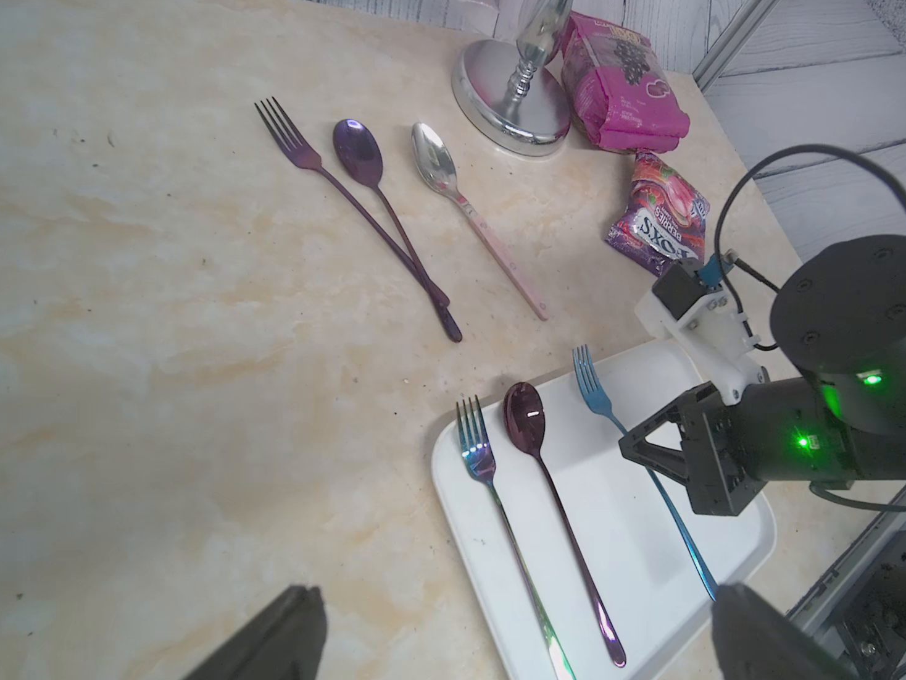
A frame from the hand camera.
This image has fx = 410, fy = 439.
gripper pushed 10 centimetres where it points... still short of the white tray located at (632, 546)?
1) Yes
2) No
1
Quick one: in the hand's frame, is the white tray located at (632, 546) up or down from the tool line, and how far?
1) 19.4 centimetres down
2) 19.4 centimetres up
1
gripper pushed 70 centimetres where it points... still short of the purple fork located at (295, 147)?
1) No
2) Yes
1
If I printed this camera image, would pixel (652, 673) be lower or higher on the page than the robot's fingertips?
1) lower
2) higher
1
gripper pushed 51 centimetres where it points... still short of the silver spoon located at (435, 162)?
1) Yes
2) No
2
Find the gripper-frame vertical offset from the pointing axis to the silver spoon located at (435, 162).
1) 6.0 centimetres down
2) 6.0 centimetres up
2
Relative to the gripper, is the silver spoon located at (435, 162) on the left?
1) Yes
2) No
1
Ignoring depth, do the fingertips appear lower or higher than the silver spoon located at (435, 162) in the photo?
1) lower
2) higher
1
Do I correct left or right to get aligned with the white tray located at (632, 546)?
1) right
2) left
1
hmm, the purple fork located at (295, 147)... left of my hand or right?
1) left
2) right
1
